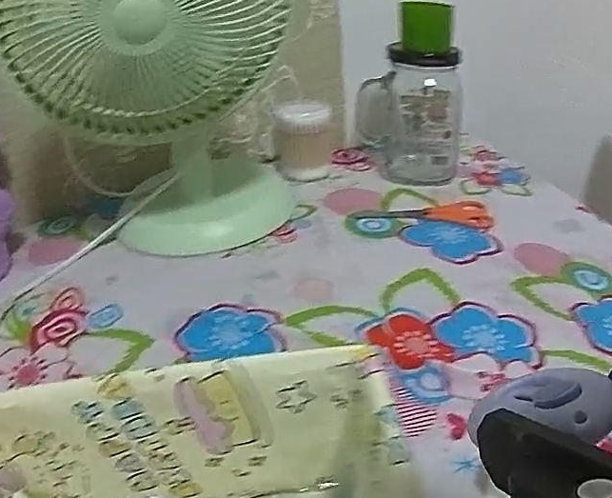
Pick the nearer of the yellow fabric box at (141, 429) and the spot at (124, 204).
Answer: yellow fabric box at (141, 429)
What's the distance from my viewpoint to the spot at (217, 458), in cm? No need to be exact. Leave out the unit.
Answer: 24
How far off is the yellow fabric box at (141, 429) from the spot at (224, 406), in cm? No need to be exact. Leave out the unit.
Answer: 4
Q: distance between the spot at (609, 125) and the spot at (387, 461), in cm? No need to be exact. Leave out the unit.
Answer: 85
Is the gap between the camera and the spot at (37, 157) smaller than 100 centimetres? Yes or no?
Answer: Yes
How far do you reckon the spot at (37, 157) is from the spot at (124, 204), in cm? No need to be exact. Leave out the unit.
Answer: 12
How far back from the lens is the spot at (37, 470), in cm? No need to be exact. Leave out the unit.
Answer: 23
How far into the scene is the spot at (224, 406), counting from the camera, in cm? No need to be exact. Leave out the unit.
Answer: 23
